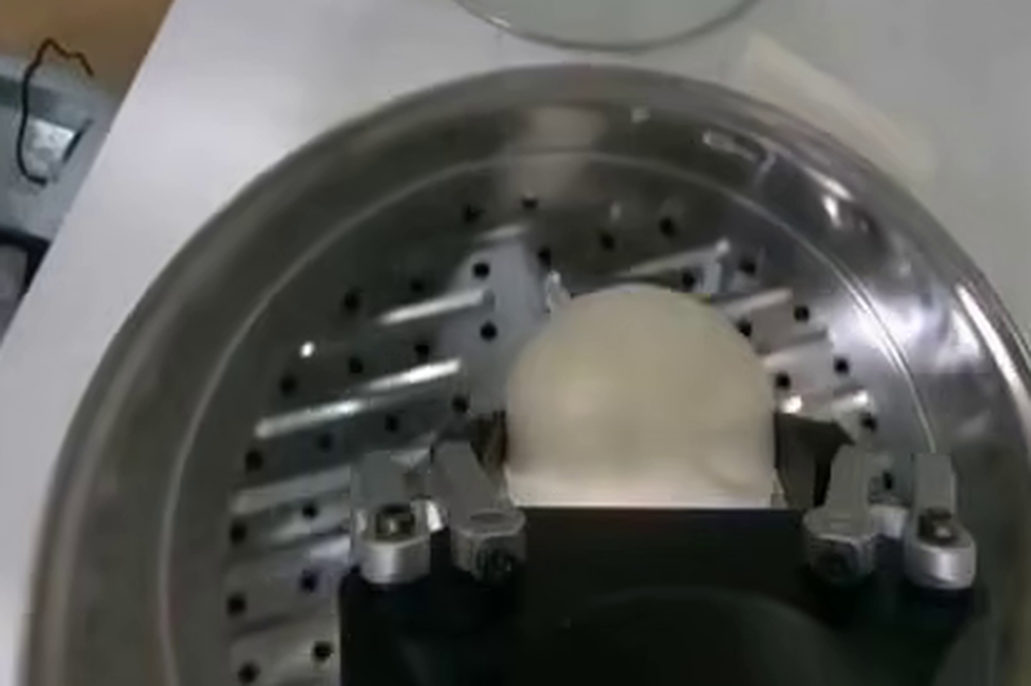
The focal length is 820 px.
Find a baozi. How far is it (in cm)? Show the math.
Position in the image: (636, 399)
Edge pixels: (506, 394), (771, 394)
Apparent size = 771 - 506 = 265 px
True size ~ 7.6 cm
Depth = focal length * true size / apparent size = 820 * 7.6 / 265 = 23.5 cm
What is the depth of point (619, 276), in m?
0.32
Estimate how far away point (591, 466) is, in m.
0.22
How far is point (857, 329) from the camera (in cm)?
31.2
